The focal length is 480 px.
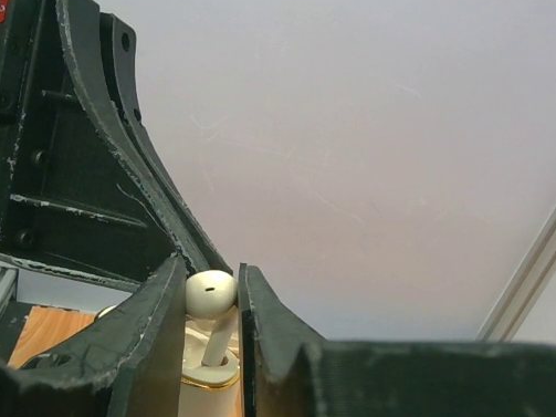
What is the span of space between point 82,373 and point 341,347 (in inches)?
1.81

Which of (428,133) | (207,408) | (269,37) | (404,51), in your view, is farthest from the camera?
(428,133)

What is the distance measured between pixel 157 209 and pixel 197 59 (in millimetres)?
410

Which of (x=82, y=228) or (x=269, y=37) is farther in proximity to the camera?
(x=269, y=37)

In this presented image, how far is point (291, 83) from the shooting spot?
561mm

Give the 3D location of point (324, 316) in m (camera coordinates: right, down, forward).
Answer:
(0.067, 0.161, 0.711)

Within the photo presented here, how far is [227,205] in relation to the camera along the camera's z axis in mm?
609

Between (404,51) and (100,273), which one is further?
(404,51)

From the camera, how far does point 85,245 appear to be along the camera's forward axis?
16.5cm

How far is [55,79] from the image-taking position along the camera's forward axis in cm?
16.1

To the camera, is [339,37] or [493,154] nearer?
[339,37]

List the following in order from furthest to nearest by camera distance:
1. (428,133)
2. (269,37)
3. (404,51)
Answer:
(428,133)
(404,51)
(269,37)

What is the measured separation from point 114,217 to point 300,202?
473 mm

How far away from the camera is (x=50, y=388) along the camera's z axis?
0.041 meters

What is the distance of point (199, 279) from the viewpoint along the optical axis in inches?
5.55

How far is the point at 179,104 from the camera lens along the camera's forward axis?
54.6 cm

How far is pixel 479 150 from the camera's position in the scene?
0.645m

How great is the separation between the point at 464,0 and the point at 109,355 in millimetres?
599

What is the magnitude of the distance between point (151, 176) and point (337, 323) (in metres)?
0.597

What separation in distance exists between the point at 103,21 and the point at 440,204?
0.571 metres

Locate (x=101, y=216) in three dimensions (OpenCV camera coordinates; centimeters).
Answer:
(-6.2, 0.3, 16.1)

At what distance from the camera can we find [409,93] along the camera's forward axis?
0.594 m

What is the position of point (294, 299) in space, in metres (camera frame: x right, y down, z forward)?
(0.022, 0.131, 0.688)
